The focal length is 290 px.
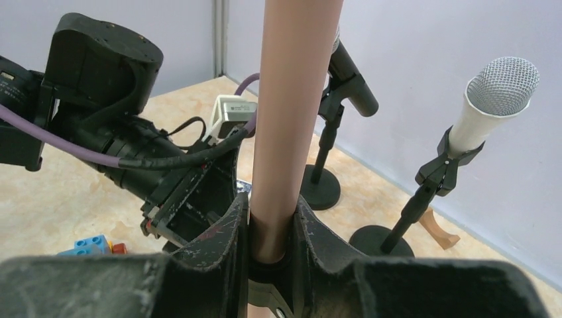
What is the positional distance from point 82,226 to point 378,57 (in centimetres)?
60.1

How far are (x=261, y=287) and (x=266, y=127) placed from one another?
77mm

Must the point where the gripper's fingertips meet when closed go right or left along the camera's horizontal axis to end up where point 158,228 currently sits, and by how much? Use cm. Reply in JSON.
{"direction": "left", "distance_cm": 7.8}

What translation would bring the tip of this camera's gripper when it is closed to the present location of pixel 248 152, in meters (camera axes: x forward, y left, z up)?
(0.470, 0.066, 0.038)

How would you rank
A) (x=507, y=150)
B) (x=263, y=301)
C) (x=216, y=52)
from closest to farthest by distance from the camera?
(x=263, y=301)
(x=507, y=150)
(x=216, y=52)

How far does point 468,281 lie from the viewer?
0.032 metres

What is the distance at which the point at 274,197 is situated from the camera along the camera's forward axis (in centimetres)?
10.2

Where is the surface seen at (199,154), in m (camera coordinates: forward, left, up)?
(0.213, 0.061, 0.005)

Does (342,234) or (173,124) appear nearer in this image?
(342,234)

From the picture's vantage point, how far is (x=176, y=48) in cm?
75.8

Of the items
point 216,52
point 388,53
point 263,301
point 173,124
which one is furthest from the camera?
point 216,52

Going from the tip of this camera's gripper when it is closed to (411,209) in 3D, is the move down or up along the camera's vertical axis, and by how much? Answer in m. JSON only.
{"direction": "down", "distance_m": 0.044}

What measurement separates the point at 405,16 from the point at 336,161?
0.307 m

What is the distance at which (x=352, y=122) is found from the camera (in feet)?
2.176

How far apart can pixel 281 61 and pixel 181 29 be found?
0.781 metres

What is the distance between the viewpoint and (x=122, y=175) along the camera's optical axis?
9.23 inches

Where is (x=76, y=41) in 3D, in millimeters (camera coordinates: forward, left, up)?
(193, 139, 81)

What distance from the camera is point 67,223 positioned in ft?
1.426

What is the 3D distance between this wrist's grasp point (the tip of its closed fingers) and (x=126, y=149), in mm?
150

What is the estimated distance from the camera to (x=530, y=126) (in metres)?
0.446

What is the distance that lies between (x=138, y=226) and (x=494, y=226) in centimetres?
63.8

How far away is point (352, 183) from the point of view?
1.955ft

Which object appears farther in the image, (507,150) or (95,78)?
(507,150)

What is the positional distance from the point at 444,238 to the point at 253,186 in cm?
51.4

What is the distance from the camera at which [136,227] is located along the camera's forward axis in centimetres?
44.7

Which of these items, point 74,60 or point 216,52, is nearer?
point 74,60

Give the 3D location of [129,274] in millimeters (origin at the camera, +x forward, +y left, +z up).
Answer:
(33, 18, -13)
